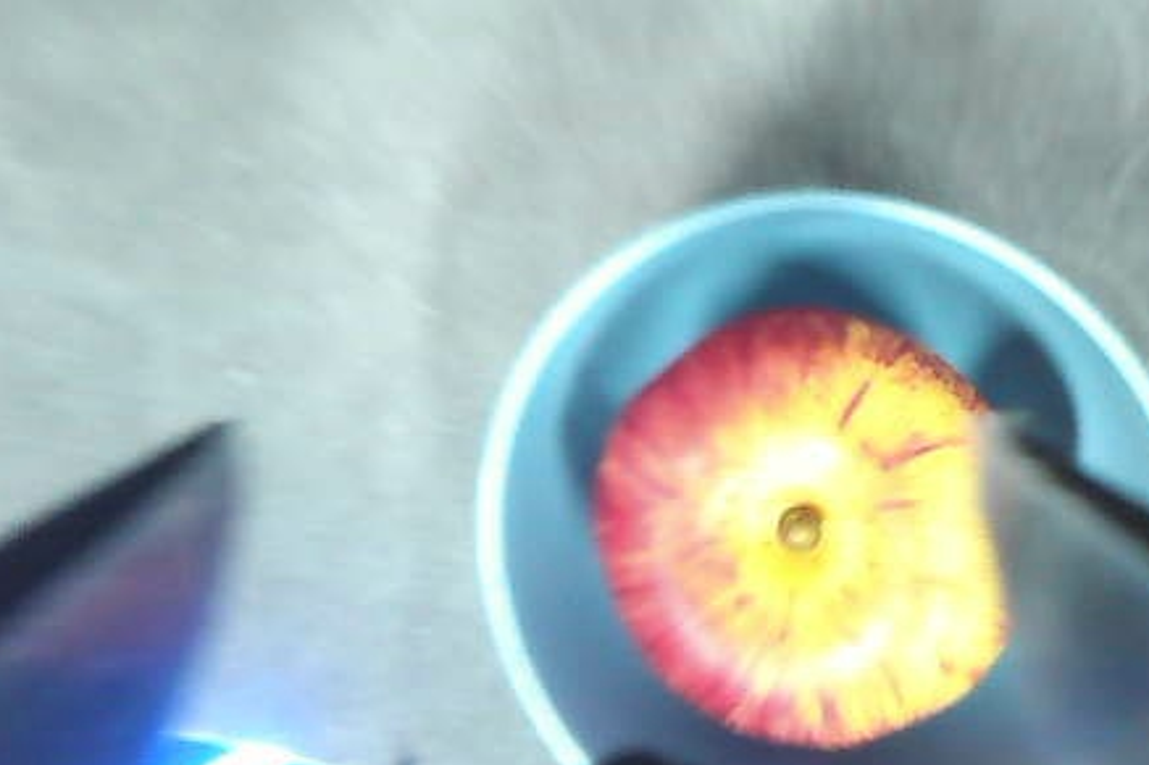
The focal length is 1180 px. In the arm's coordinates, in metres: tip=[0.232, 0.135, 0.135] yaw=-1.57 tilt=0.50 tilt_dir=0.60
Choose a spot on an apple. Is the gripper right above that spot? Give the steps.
Apple: pixel (790, 513)
Spot straight below the gripper: (729, 394)
Error right in the image ≈ 0.009 m
Error up in the image ≈ -0.019 m
Image right, in the arm's axes = (cos(yaw), sin(yaw)) = (cos(-1.57), sin(-1.57)) = (0.001, -1.000)
Image up, in the arm's axes = (-sin(yaw), cos(yaw)) = (1.000, 0.001)
Move = error right * image right + error up * image up = 0.009 * (0.001, -1.000) + (-0.019) * (1.000, 0.001) = (-0.019, -0.009) m
Goal = tip + move = (0.232, 0.135) + (-0.019, -0.009) = (0.213, 0.126) m
Length of the move = sqrt((-0.019)^2 + (-0.009)^2) = 0.021 m
Lined up (within 0.02 m)? 0.021 >= 0.02, so no
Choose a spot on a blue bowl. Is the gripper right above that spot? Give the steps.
Blue bowl: pixel (900, 264)
Spot straight below the gripper: (729, 394)
Error right in the image ≈ 0.025 m
Error up in the image ≈ 0.022 m
Image right, in the arm's axes = (cos(yaw), sin(yaw)) = (cos(-1.57), sin(-1.57)) = (0.001, -1.000)
Image up, in the arm's axes = (-sin(yaw), cos(yaw)) = (1.000, 0.001)
Move = error right * image right + error up * image up = 0.025 * (0.001, -1.000) + 0.022 * (1.000, 0.001) = (0.022, -0.025) m
Goal = tip + move = (0.232, 0.135) + (0.022, -0.025) = (0.254, 0.110) m
Length of the move = sqrt(0.022^2 + (-0.025)^2) = 0.033 m
Lined up (within 0.02 m)? 0.033 >= 0.02, so no
